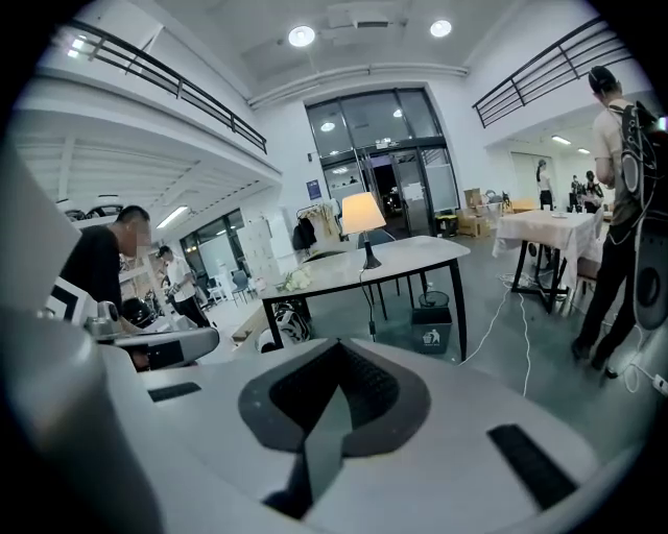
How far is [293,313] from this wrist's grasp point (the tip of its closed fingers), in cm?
126.6

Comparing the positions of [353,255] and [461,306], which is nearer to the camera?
[461,306]

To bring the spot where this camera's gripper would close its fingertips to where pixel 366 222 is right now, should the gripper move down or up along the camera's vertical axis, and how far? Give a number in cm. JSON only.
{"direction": "up", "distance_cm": 22.5}

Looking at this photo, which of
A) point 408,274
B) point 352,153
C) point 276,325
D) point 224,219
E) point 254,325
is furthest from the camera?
point 224,219

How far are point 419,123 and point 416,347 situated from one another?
5087 millimetres

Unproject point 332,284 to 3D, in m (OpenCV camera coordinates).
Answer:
(-0.024, 0.105, 0.717)

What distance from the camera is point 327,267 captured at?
101.9 centimetres

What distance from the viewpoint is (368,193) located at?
0.693m

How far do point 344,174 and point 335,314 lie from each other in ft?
11.243

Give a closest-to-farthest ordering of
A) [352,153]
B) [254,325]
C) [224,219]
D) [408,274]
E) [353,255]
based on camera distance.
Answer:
[408,274]
[353,255]
[254,325]
[352,153]
[224,219]

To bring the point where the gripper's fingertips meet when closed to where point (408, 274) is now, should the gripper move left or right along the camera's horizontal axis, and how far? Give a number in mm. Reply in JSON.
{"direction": "right", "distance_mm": 332}

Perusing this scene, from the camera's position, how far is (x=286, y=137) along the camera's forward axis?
10.946ft

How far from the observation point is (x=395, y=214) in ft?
12.517

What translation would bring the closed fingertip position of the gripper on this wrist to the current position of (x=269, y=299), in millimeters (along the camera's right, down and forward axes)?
(-360, 155, 695)

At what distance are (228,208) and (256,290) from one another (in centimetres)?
250.1

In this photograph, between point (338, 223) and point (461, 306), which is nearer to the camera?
point (461, 306)

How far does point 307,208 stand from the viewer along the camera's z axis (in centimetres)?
360.7

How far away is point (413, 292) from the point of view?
1.754 metres

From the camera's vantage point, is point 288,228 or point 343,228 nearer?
point 343,228

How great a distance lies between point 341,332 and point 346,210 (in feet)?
3.852

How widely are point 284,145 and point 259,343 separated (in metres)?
4.365

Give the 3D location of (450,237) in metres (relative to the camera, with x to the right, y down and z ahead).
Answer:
(2.851, -0.613, 3.485)

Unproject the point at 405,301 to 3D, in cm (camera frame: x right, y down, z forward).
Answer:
(74.3, 44.6, 162.7)

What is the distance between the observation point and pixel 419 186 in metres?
3.550

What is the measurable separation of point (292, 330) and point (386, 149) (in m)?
4.333

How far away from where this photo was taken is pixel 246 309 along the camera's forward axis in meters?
3.267

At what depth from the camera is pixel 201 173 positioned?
6.387 feet
